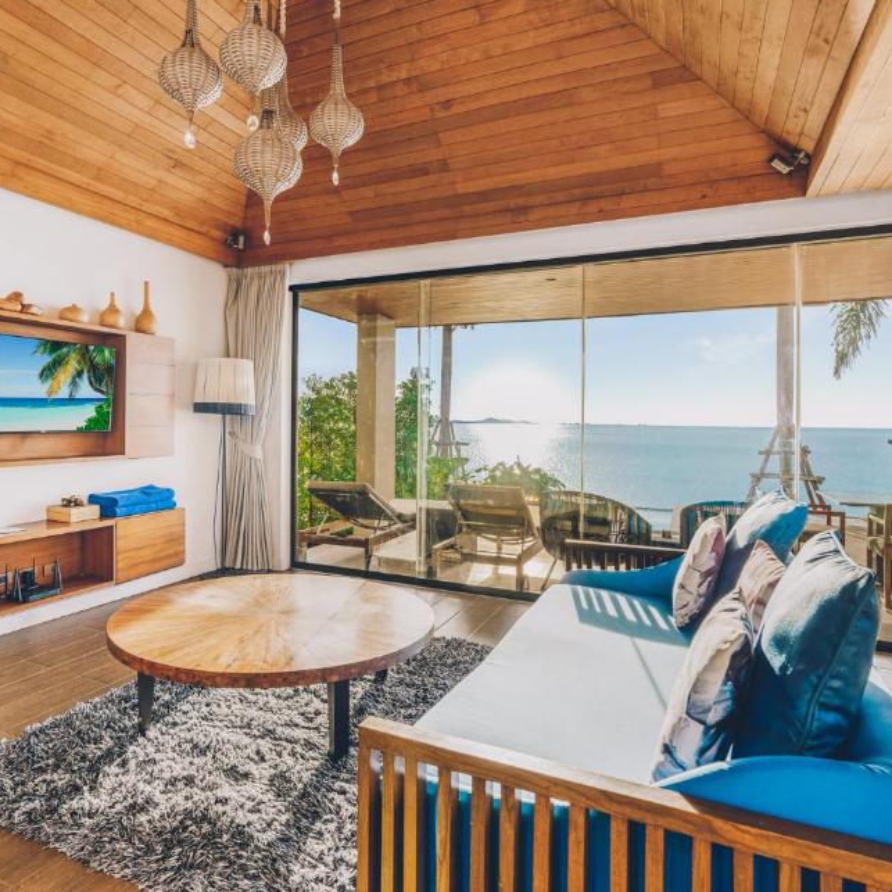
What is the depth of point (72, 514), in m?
3.768
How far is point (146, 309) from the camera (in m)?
4.371
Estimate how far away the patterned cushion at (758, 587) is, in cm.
190.9
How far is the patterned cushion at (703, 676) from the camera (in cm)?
124.9
